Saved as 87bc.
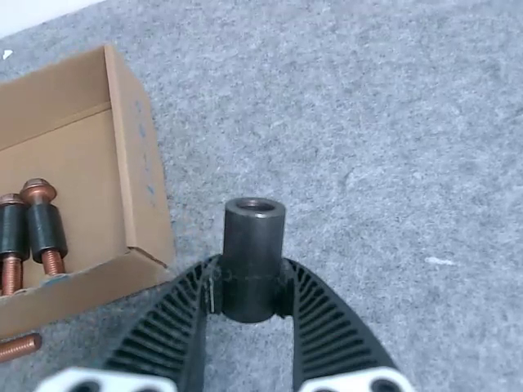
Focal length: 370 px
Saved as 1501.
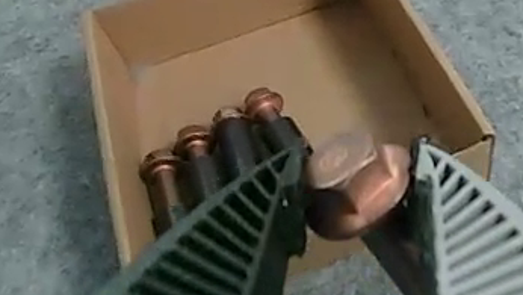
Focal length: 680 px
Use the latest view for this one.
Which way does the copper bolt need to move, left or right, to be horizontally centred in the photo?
left
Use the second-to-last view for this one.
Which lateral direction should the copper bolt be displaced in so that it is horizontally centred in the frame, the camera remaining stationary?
right
